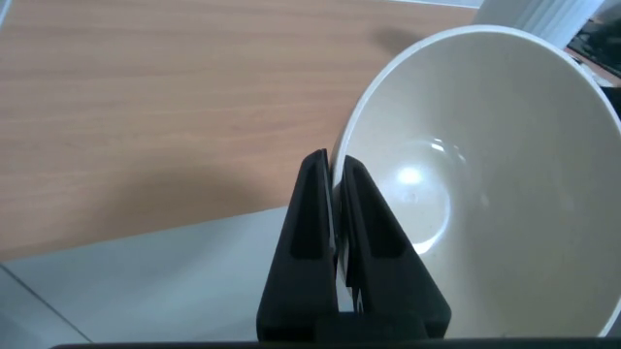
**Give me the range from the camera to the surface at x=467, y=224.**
Seen from the camera, the surface at x=467, y=224 lies at a depth of 17.9 centimeters.

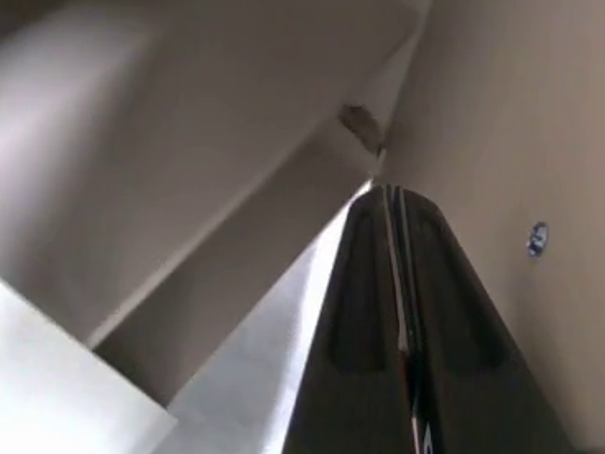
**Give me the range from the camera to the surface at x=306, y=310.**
Seen from the camera, the surface at x=306, y=310 lies at a depth of 69.8 centimeters.

